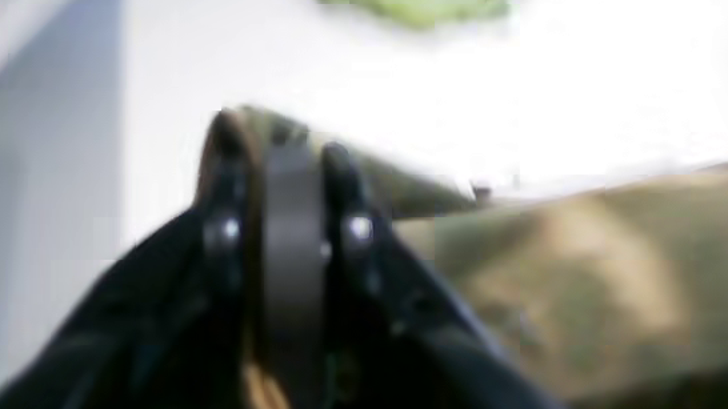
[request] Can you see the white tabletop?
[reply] Yes.
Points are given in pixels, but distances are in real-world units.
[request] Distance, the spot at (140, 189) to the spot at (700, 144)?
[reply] ~52.9 centimetres.
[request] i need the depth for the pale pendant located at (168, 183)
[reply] I can't see the pale pendant here.
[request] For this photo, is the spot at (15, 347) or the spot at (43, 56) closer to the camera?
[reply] The spot at (15, 347).
